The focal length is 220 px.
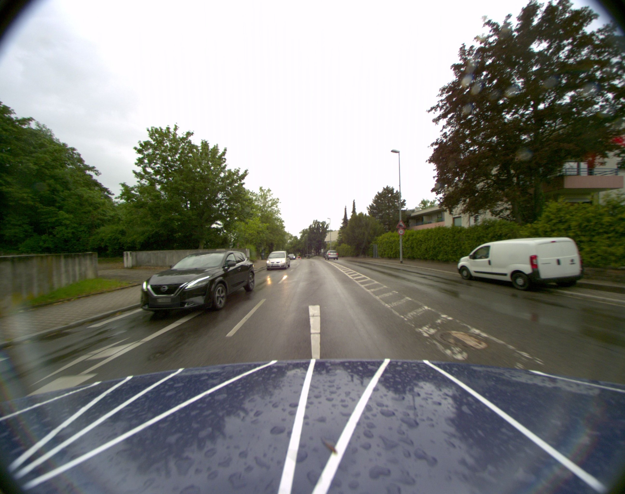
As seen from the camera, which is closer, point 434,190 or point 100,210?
point 434,190

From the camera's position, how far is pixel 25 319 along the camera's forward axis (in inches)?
221

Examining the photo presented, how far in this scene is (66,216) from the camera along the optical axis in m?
21.9

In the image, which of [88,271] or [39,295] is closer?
[39,295]

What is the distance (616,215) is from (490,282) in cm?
432

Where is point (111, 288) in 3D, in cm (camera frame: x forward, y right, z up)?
(872, -802, -156)

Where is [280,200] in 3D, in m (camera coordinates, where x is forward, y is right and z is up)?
(50.32, -7.72, 11.31)

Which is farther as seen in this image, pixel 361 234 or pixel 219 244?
pixel 361 234

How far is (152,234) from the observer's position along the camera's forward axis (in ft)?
75.8

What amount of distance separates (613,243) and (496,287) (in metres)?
3.65

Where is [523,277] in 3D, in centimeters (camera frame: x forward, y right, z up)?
(723, 692, -93)

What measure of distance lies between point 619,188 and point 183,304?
25652mm

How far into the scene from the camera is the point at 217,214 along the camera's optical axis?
22559 millimetres

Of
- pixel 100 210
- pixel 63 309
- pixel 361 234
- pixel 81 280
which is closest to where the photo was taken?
pixel 63 309

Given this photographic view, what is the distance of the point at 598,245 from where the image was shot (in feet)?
25.4

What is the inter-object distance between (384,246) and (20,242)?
38.1m

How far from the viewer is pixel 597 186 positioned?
14428mm

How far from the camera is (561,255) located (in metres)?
6.89

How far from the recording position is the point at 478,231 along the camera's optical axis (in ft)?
43.5

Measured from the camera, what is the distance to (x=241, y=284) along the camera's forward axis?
752cm

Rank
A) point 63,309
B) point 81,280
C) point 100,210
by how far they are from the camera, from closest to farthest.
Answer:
point 63,309 < point 81,280 < point 100,210

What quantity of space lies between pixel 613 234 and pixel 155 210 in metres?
29.9

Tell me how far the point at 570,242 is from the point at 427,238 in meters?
11.7
